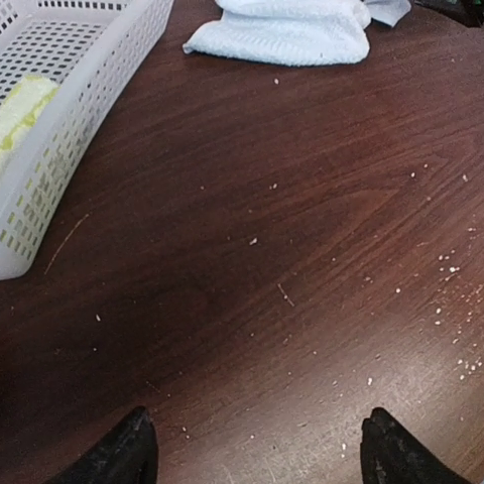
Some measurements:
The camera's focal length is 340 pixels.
**How much reach is still needed along the approach axis to get level with the towel seen at (285, 32)? Roughly is fine.**
around 28 centimetres

**Please estimate the fingertips' distance from the basket seen at (62, 42). Roughly is fine.**
around 38 centimetres

**Left or right: where is the towel seen at (285, 32) relative to the jaws?**
right

